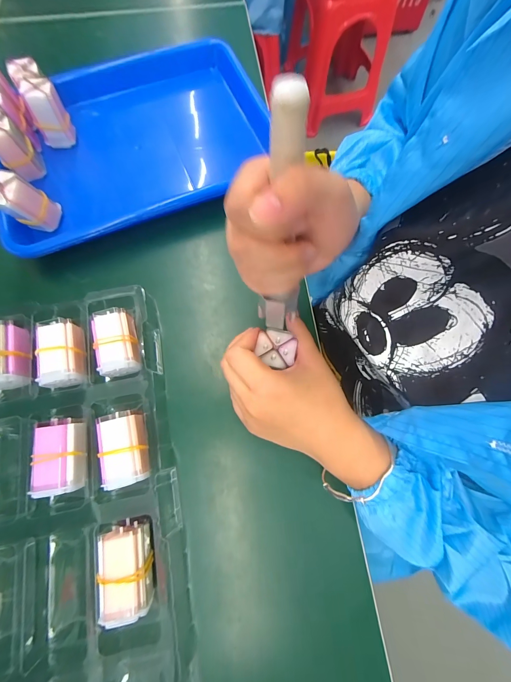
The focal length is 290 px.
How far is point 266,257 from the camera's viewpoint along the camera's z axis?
16.3 centimetres

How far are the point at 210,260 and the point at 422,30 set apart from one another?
2230 mm

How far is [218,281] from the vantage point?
321mm

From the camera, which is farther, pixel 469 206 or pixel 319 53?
pixel 319 53

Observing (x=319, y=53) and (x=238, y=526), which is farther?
(x=319, y=53)

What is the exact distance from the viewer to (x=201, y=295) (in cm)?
31.6

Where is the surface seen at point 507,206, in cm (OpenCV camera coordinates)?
(11.7, -6.2, 13.3)

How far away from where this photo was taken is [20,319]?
0.935 ft

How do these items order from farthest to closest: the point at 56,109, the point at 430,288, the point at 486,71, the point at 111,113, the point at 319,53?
the point at 319,53, the point at 111,113, the point at 56,109, the point at 430,288, the point at 486,71

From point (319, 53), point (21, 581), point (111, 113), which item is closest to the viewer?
point (21, 581)

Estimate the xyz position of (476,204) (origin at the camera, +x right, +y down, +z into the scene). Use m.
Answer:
(0.113, -0.070, 0.147)

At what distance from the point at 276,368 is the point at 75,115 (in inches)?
16.96

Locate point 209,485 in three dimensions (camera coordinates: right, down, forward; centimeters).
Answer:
(-4.2, 13.1, 26.1)

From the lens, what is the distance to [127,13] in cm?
46.1

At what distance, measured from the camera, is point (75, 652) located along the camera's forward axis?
224 mm

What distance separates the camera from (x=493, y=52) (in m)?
0.123

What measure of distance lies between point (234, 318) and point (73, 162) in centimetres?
29.5

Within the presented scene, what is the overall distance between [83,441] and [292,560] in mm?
653

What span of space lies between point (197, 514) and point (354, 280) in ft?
0.789

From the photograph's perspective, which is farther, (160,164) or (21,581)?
(160,164)

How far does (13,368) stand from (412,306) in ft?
1.114

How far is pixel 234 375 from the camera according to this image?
0.233 meters

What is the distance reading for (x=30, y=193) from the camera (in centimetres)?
28.9
